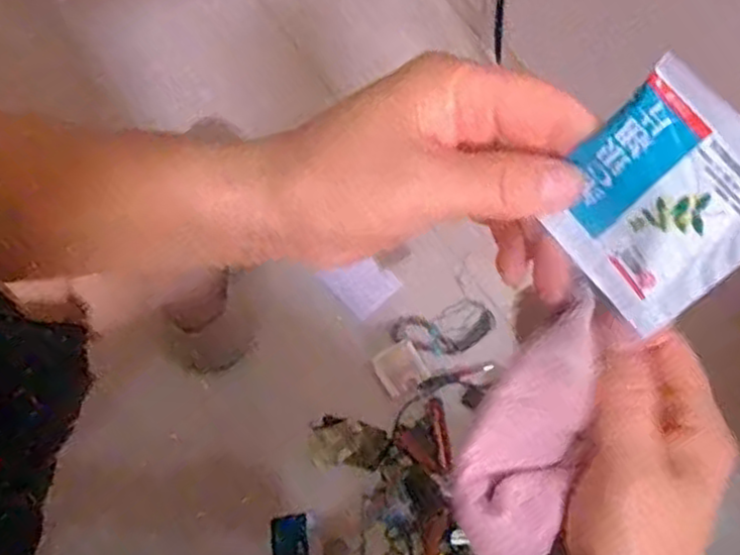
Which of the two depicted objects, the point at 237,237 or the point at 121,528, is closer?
the point at 237,237

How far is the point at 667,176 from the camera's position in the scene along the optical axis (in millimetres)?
223

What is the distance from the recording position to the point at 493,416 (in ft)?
0.827

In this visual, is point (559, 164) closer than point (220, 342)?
Yes

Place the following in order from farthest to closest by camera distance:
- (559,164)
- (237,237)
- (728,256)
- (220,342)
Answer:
1. (220,342)
2. (237,237)
3. (559,164)
4. (728,256)

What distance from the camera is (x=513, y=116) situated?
0.800ft

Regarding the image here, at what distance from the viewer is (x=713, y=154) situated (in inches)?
8.55

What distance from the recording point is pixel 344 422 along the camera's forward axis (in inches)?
32.73

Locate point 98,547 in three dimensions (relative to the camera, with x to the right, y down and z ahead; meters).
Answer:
(-0.275, 0.277, 0.793)

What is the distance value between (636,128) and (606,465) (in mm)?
114

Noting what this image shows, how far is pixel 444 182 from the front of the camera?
0.234 meters

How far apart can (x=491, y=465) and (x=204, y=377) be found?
0.657 metres

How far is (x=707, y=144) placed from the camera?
0.218m

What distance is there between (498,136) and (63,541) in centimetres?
72.2

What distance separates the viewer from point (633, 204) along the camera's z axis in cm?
23.4

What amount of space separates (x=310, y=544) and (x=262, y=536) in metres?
0.052

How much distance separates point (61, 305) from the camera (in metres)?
0.483

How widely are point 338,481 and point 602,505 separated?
591 millimetres

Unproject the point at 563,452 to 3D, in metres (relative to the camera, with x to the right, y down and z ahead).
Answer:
(0.070, 0.063, 0.259)

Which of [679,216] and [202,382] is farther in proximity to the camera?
[202,382]

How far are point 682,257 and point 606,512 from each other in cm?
8.9

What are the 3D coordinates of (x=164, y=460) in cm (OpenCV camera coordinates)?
(-22.3, 20.1, 84.0)

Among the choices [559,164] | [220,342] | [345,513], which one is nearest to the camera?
[559,164]
